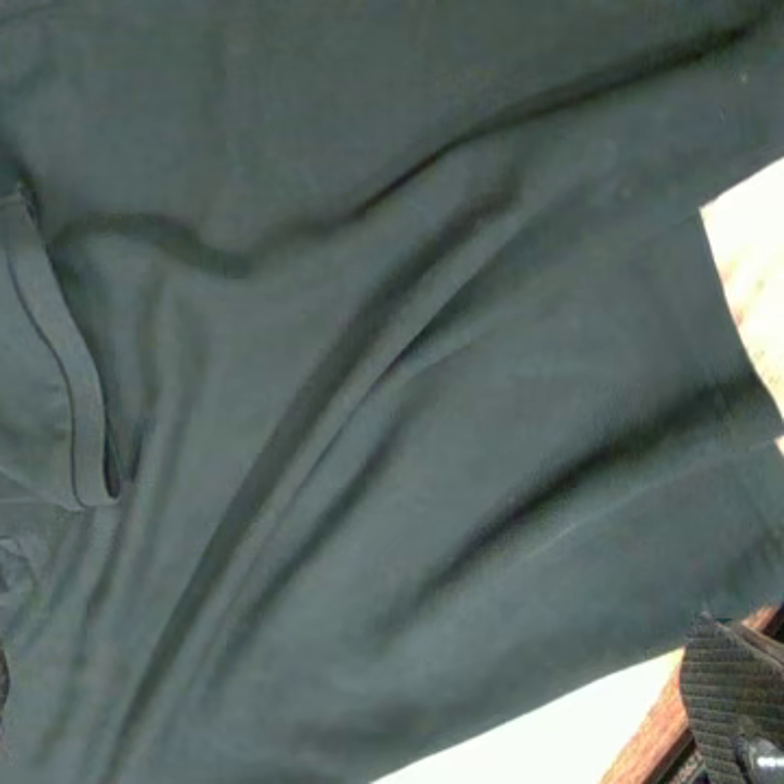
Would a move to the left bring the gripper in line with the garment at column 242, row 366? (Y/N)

Y

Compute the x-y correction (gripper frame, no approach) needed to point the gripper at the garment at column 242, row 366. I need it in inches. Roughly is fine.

You'd move 2 inches to the left and 2 inches down.

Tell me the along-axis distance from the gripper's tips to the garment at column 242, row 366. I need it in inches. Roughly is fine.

8 inches more.

